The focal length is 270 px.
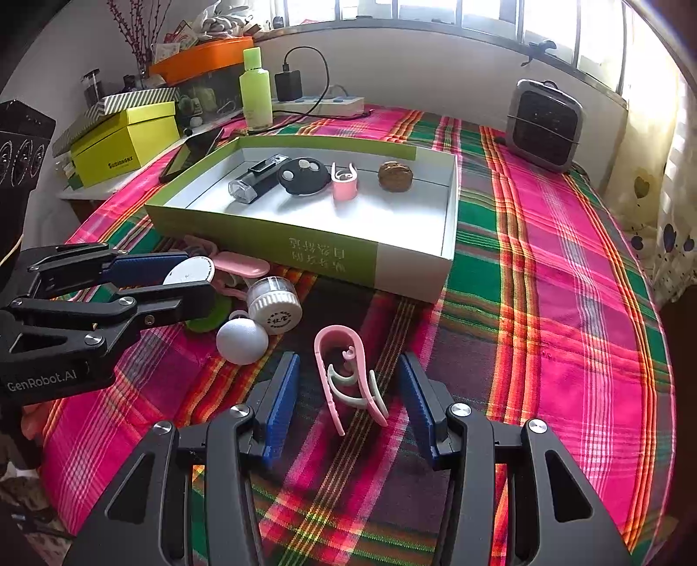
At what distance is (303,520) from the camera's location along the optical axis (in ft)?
0.263

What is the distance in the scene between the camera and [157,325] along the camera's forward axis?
3.75 inches

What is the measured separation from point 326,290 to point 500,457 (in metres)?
0.124

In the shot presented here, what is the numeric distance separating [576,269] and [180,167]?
0.462m

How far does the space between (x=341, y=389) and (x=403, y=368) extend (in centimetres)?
3.0

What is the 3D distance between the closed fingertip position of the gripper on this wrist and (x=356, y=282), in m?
0.050

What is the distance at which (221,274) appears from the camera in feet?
0.482

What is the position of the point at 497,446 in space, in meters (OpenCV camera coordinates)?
(0.046, 0.047, 0.062)

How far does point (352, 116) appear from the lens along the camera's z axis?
0.403 meters

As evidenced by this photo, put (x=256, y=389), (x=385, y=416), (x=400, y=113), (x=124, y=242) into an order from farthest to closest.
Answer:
(x=400, y=113) > (x=124, y=242) > (x=385, y=416) > (x=256, y=389)

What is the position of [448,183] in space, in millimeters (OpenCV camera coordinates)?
(96, -103, 226)

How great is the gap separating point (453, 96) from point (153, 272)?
2.080 feet

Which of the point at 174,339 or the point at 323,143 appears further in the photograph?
the point at 323,143

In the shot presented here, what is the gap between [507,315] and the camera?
0.460ft

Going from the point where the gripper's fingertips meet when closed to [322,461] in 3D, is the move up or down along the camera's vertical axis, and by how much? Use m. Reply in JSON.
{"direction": "down", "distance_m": 0.037}

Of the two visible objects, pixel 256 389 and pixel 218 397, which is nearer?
pixel 256 389

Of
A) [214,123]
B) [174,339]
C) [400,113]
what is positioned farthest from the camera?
[214,123]

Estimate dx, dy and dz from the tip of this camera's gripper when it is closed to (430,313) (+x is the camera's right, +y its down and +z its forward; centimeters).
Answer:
(4.6, -2.5, 1.5)

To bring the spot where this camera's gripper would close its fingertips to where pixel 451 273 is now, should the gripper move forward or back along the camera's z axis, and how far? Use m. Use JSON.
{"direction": "forward", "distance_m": 0.033}

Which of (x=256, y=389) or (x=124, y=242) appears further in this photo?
(x=124, y=242)

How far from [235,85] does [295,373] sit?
2.393 feet

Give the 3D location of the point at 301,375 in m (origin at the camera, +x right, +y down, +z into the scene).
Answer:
(-0.022, 0.041, 0.125)

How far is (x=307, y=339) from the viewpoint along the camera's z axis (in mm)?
138

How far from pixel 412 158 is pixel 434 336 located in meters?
0.170

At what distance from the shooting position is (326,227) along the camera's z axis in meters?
0.193

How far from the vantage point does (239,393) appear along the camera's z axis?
0.119 meters

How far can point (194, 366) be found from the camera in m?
0.127
